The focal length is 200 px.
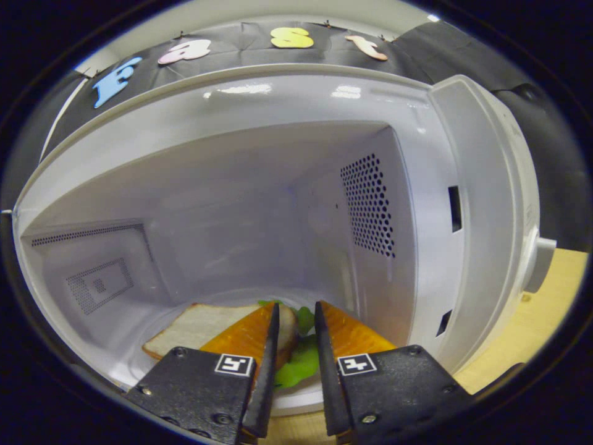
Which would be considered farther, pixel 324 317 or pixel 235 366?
pixel 324 317

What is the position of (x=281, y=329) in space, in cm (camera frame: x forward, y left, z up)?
(11.6, 0.9, -8.2)

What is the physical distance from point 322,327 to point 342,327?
1.2cm

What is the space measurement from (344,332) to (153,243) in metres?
0.352

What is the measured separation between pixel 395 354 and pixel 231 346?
0.077 m

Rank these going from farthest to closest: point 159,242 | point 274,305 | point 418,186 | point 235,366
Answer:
point 159,242, point 274,305, point 418,186, point 235,366

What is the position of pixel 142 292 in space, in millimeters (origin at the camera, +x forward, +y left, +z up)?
(225, 245, -125)

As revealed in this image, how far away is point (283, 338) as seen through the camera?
10.9cm

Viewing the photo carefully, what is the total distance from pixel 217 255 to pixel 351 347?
30.0 centimetres

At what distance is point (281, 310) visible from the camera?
0.133 meters

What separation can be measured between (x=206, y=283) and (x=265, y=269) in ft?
0.397

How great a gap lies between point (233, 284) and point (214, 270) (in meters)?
0.047

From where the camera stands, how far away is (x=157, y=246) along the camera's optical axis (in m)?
0.297

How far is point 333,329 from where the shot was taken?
9.6cm

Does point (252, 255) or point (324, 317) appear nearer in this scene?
point (324, 317)

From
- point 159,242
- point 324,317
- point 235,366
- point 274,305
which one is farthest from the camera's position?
point 159,242

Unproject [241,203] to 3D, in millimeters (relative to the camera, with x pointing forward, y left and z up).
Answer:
(316, 91, 35)

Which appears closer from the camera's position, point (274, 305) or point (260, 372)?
point (260, 372)

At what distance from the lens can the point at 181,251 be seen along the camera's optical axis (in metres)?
0.312

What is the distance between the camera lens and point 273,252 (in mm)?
338

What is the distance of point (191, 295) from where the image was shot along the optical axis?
32.4cm

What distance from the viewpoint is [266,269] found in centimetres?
34.1

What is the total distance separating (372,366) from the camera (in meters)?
0.051
